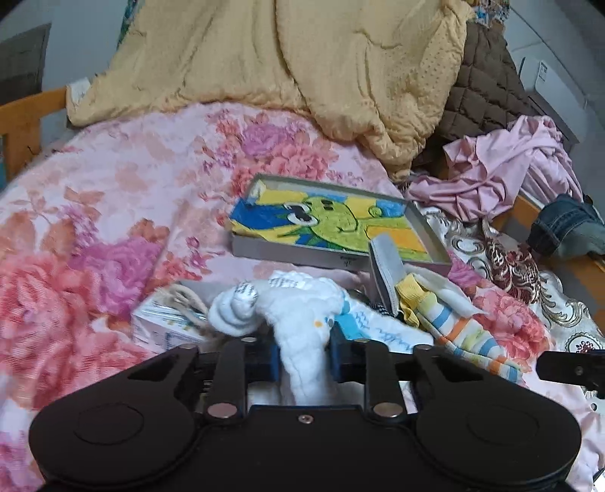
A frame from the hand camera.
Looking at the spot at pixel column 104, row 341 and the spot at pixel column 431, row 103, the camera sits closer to the spot at pixel column 104, row 341.
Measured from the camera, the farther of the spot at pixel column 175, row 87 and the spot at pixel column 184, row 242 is the spot at pixel column 175, row 87.
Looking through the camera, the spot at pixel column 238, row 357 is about 8.7 cm away.
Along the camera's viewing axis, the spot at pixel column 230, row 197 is 51.7 cm out.
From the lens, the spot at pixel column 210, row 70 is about 65.1 cm away.
